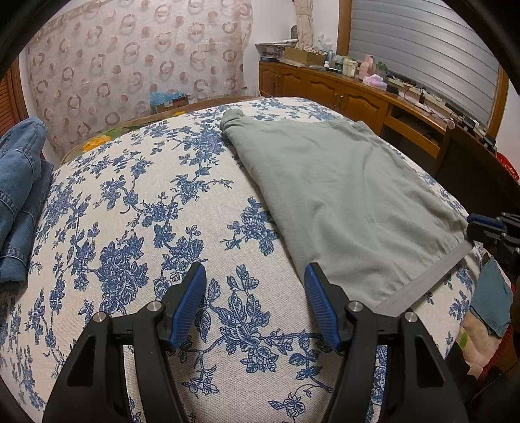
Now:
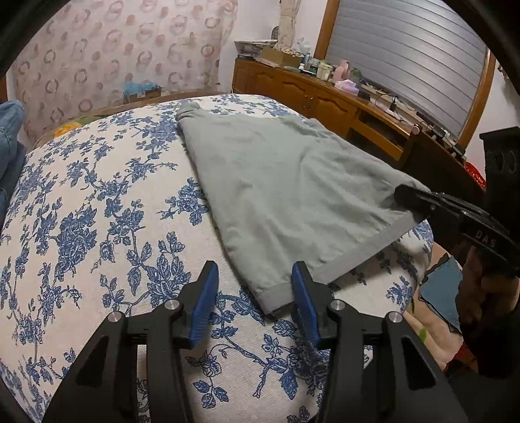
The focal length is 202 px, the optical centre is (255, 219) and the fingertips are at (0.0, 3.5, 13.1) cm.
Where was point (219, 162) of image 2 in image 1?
[281, 177]
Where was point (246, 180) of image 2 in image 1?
[315, 197]
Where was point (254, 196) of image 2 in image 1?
[329, 217]
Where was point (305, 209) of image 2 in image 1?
[379, 227]
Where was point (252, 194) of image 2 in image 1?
[325, 214]
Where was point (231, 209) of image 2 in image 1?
[305, 233]
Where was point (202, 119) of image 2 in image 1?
[251, 127]
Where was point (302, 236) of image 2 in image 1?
[382, 258]
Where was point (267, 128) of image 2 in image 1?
[320, 134]
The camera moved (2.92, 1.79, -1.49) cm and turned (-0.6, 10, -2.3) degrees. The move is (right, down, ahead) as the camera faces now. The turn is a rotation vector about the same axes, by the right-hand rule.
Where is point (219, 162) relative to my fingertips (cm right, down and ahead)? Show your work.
Match in image 1: (281, 177)
Lens distortion: too large to triangulate
Estimated depth ≈ 18.2 cm
Right of the camera ≈ -3.4 cm
Down from the camera ≈ -5.3 cm
From the fingertips = (right, down, depth) − fingertips = (-3.4, -5.3, 18.2) − (0.0, 3.5, 13.1) = (-3.4, -8.8, 5.1) cm
Between the fingers? no
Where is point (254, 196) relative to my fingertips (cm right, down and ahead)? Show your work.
Match in image 1: (329, 217)
Lens distortion: small
Corrected for the turn = (329, 217) rotated by (0.6, -10, 2.3) degrees = (291, 217)
Parallax in x = 291 − 254 = 37 px
Pixels from centre = 291 − 255 = 36 px
Depth = (focal length × move right − pixels from centre × move ahead) ÷ parallax = (202 × 2.92 − 36 × (-1.49)) ÷ 37 = (589.84 − (-53.64)) ÷ 37 = 643.48 ÷ 37 = 17.4 cm
Right of the camera = (x − centre x) × depth ÷ focal length = (254 − 255) × 17.4 ÷ 202 = -0.1 cm
Down from the camera = (y − centre y) × depth ÷ focal length = (196 − 219) × 17.4 ÷ 202 = -2.0 cm
From the fingertips = (right, down, depth) − fingertips = (-0.1, -2.0, 17.4) − (0.0, 3.5, 13.1) = (-0.1, -5.5, 4.3) cm
Between the fingers? no
